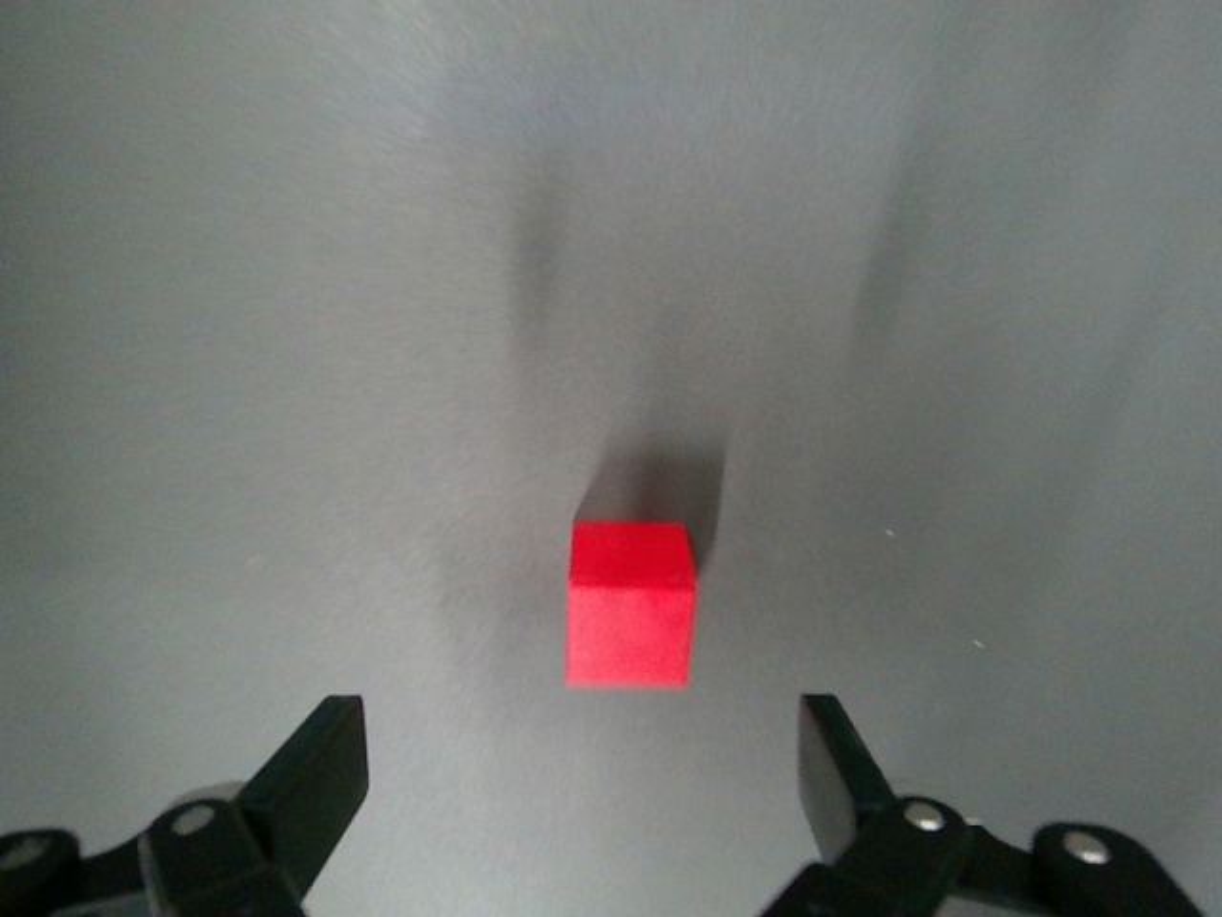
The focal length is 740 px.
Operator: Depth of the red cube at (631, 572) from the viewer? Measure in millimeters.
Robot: 207
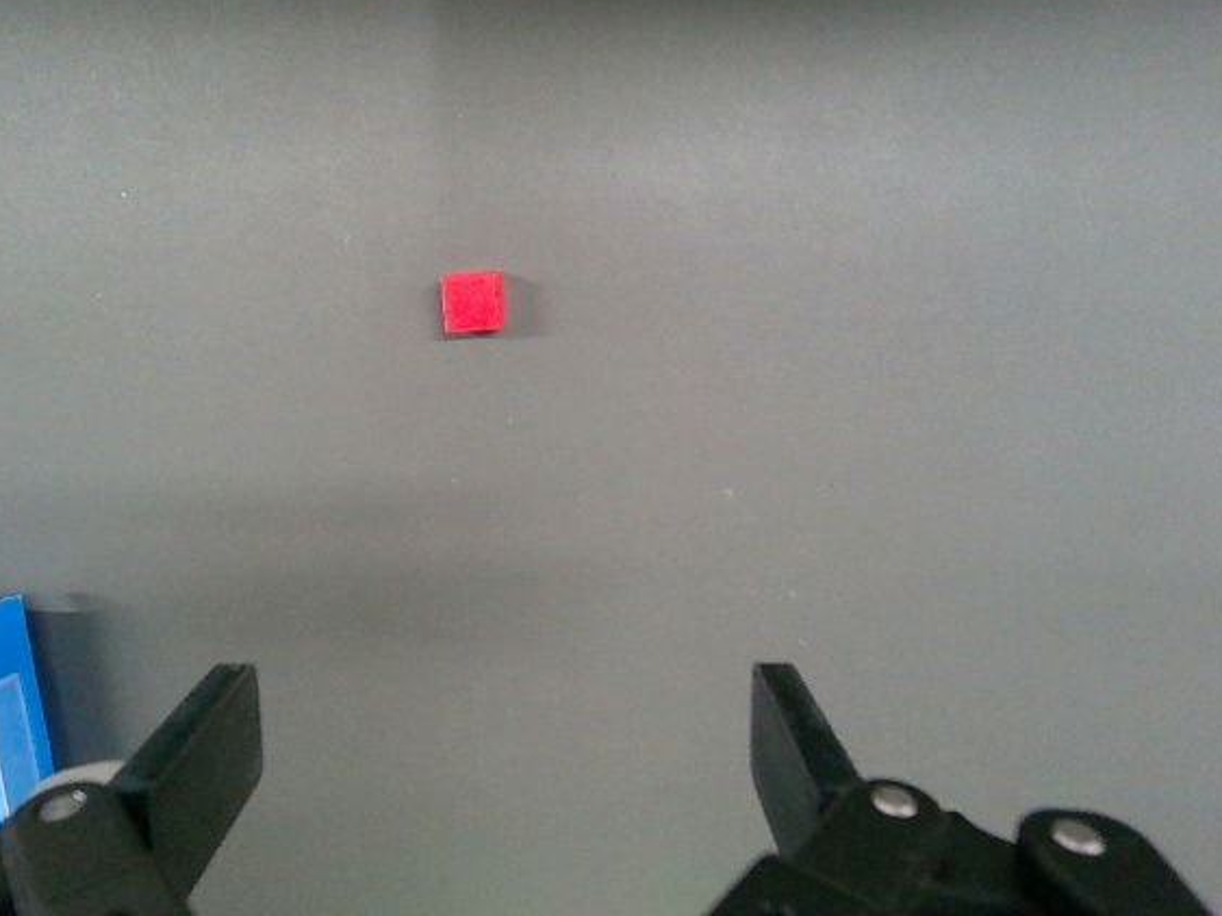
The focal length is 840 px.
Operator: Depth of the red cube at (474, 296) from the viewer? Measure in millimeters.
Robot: 540
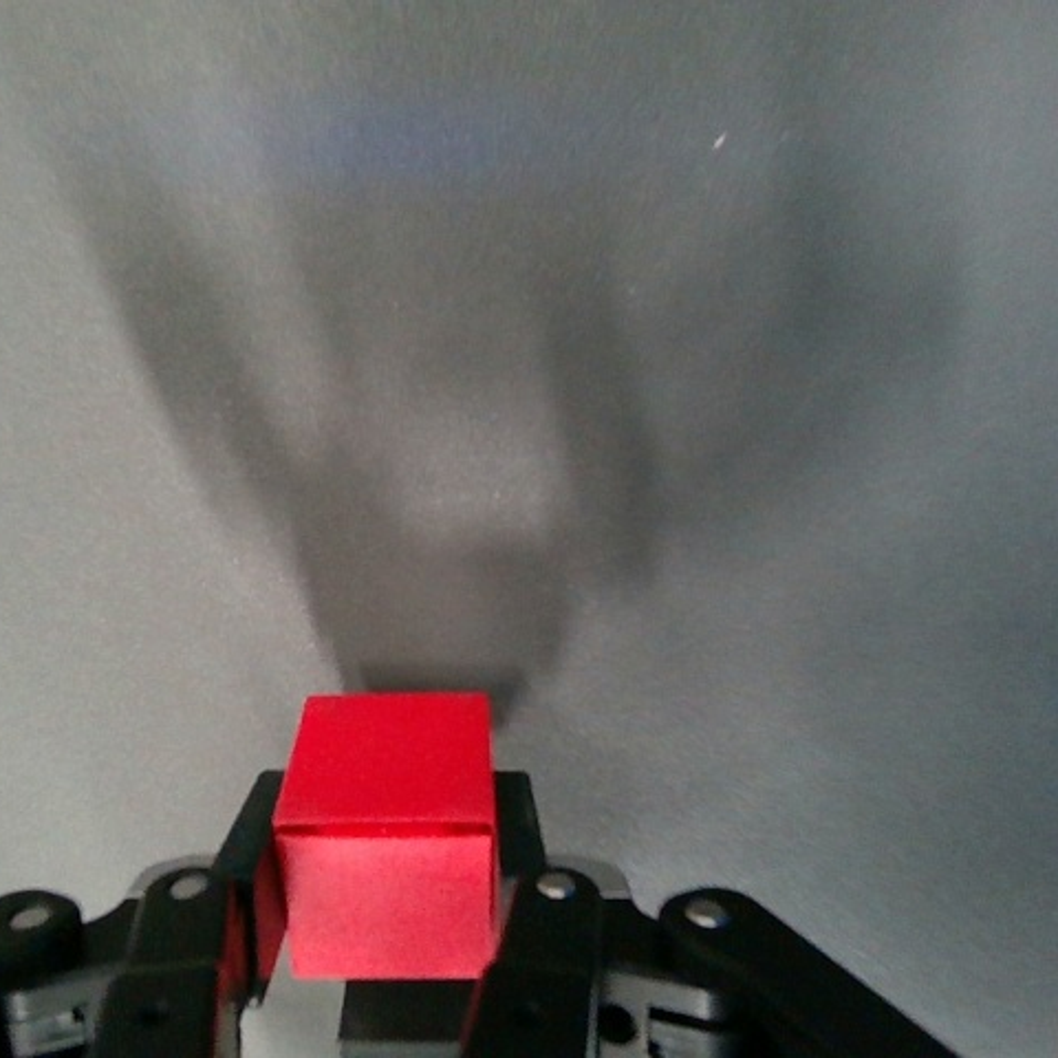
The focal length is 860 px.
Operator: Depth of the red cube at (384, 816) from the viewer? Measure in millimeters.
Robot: 129
